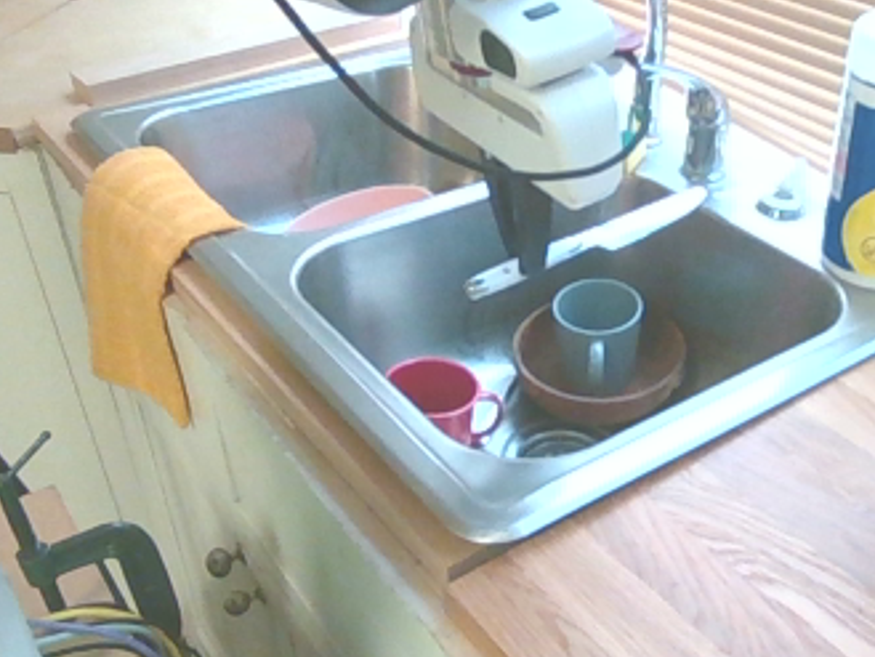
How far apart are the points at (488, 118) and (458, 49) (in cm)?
6.7
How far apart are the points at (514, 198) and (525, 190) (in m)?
0.020
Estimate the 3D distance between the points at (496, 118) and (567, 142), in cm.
8.6
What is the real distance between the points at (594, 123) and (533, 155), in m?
0.055
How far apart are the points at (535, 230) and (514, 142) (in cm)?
8.5
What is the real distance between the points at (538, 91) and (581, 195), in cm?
6.7
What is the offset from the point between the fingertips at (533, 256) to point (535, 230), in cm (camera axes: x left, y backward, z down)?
-0.2, 3.2, -1.5
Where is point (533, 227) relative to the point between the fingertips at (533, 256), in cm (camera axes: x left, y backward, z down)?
-0.1, 3.5, -1.6
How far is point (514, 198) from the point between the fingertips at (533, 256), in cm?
5.9
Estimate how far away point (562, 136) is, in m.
0.594
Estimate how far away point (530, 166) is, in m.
0.651
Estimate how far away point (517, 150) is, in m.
0.658
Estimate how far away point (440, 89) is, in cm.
71.9
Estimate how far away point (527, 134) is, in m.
0.635
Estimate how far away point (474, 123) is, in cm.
69.5
